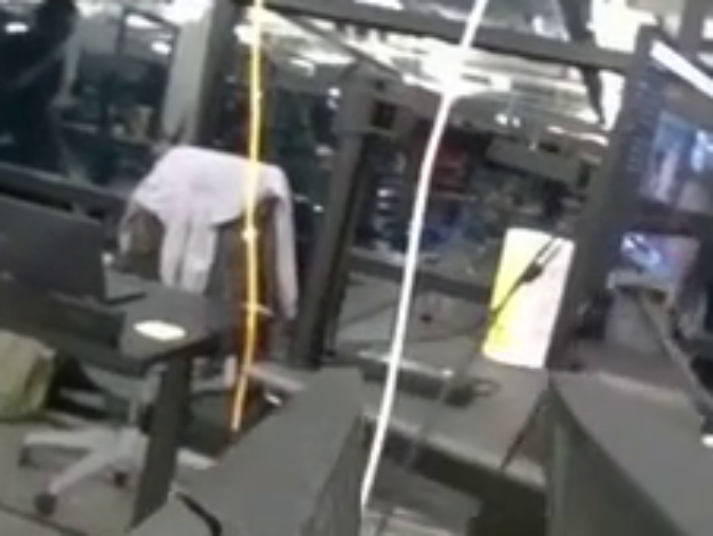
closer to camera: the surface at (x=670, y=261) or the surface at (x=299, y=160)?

the surface at (x=670, y=261)

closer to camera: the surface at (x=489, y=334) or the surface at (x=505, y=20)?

the surface at (x=489, y=334)

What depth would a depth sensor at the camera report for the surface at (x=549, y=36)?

The depth is 3.53 m.

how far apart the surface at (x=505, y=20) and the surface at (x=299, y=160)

Roughly 0.87 m.

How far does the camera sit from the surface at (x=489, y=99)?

Its depth is about 3.59 m.

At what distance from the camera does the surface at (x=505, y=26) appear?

Maybe 3.56 m.

